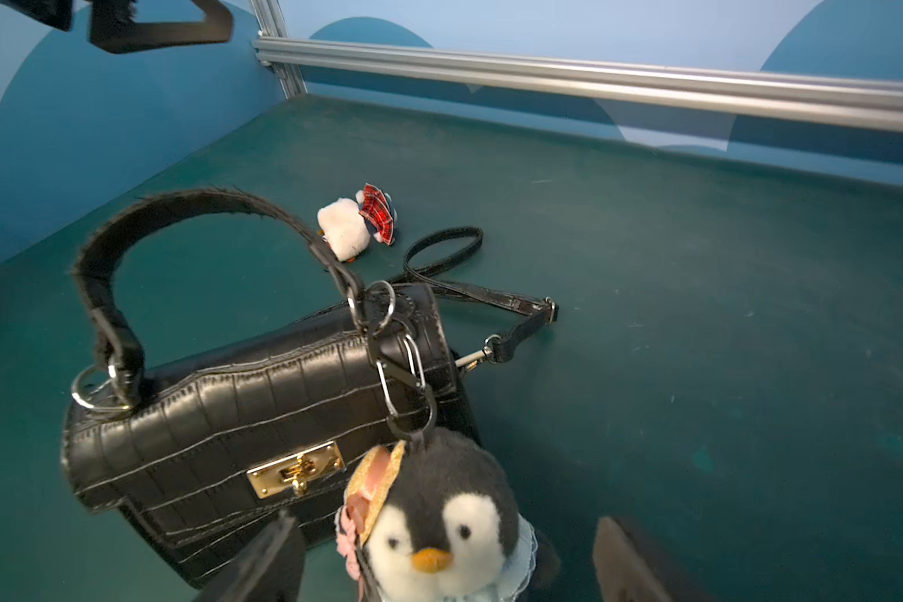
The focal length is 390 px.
Operator: Sorting the silver carabiner at [404, 382] and the top handle at [174, 207] by pixel x in descending order, which comes first, the silver carabiner at [404, 382] or the top handle at [174, 207]?
Robot: The silver carabiner
Operator: If y increases upward from the bottom of the image, is the y of the red-capped penguin at [344, 225] minus the y of the straw-hatted penguin at [448, 564] negative or positive?
Robot: Positive
Operator: If a background remover erased everything farther away than the nearer of the red-capped penguin at [344, 225] and the straw-hatted penguin at [448, 564], would the red-capped penguin at [344, 225] be erased?
Robot: Yes
Operator: If the goal is to get the top handle at [174, 207] farther from the photo's vertical midline, should I tap its right or left side?
Robot: Right
Operator: If the picture were flipped upside down, would the straw-hatted penguin at [448, 564] be above the silver carabiner at [404, 382]?
Robot: Yes
